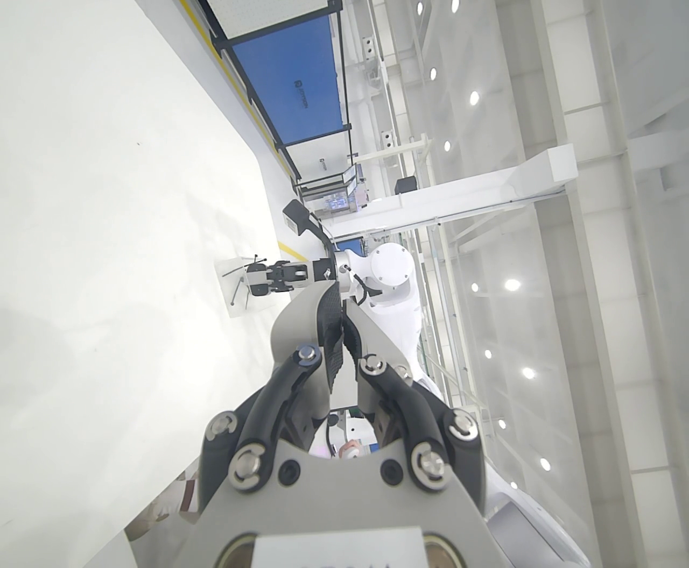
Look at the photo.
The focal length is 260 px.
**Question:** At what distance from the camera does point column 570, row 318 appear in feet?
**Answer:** roughly 8.0 feet

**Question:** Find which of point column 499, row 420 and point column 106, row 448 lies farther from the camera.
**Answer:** point column 499, row 420

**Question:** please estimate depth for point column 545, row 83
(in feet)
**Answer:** roughly 6.9 feet

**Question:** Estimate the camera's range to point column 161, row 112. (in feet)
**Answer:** roughly 1.1 feet

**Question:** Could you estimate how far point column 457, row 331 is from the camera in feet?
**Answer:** roughly 14.2 feet

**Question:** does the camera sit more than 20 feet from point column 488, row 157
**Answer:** nope

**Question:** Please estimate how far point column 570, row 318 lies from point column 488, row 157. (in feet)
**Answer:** roughly 6.6 feet

